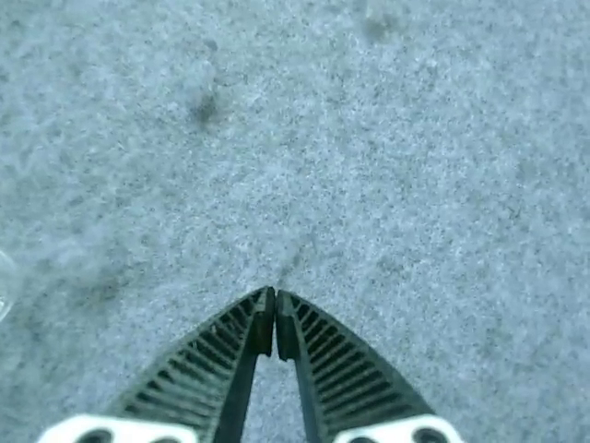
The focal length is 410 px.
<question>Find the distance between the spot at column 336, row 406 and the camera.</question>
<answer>Approximately 8.1 centimeters.</answer>
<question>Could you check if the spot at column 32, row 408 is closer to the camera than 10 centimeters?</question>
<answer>no</answer>
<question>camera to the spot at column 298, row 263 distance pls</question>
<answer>It's roughly 16.4 centimeters from the lens.</answer>
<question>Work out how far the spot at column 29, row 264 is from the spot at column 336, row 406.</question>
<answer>approx 13.3 centimeters</answer>
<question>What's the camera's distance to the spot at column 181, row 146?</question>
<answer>17.8 centimeters.</answer>
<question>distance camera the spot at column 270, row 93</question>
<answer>Its depth is about 19.2 centimeters.</answer>
